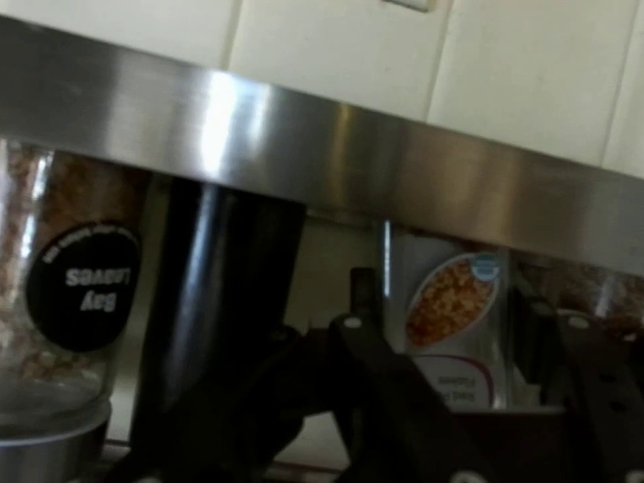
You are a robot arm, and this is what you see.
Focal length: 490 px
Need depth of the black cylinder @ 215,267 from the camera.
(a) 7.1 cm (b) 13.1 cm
(b)

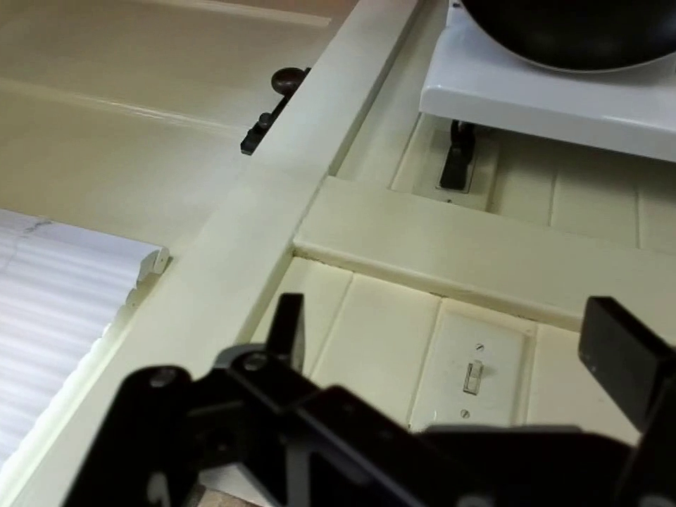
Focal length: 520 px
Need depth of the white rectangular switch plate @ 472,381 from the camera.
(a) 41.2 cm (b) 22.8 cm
(a)

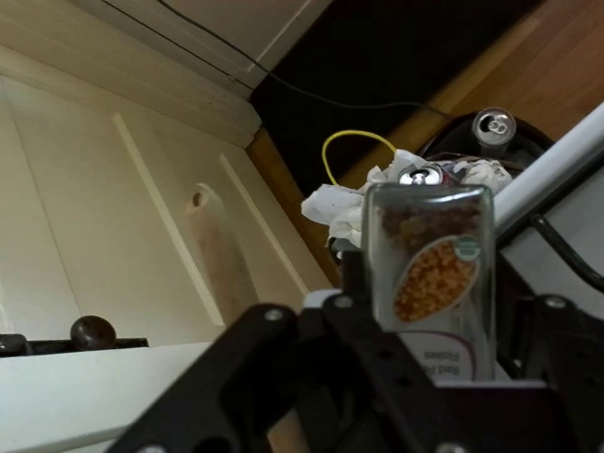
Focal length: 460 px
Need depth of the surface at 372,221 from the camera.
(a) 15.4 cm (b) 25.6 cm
(a)

